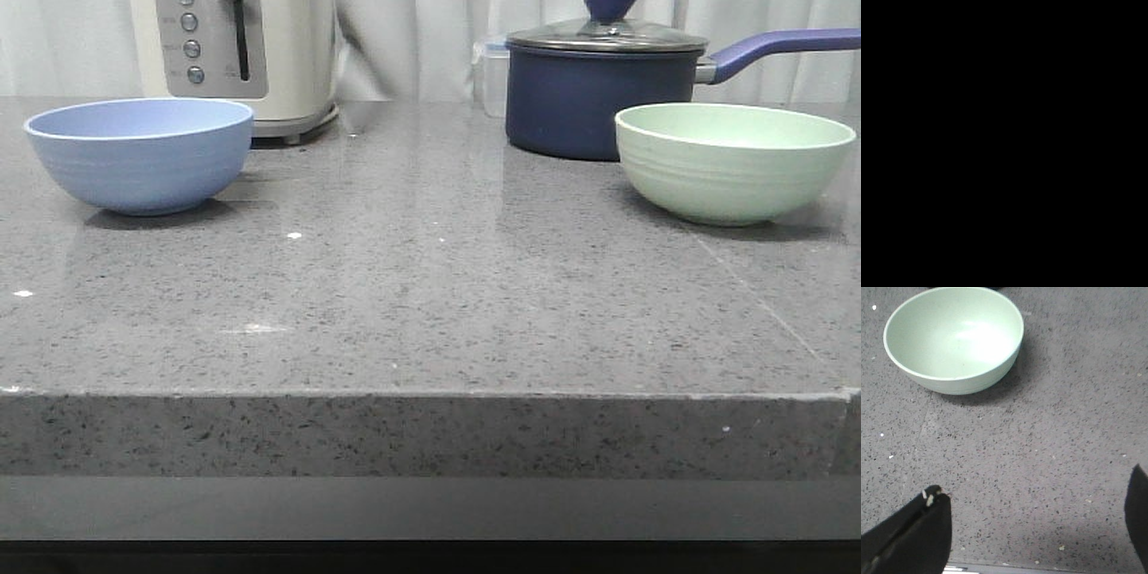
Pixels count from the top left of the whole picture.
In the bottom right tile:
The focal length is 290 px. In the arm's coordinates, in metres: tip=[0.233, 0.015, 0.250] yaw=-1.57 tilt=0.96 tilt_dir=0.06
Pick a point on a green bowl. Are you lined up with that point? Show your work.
Green bowl: at (953, 337)
Spot straight below the gripper: (1052, 560)
Error right in the image ≈ -0.099 m
Error up in the image ≈ 0.243 m
Image right, in the arm's axes = (cos(yaw), sin(yaw)) = (cos(-1.57), sin(-1.57)) = (0.001, -1.000)
Image up, in the arm's axes = (-sin(yaw), cos(yaw)) = (1.000, 0.001)
Move = error right * image right + error up * image up = -0.099 * (0.001, -1.000) + 0.243 * (1.000, 0.001) = (0.243, 0.099) m
Target = tip + move = (0.233, 0.015) + (0.243, 0.099) = (0.476, 0.114) m
Length of the move = sqrt(0.243^2 + 0.099^2) = 0.262 m
Lined up (within 0.02 m)? 0.262 >= 0.02, so no
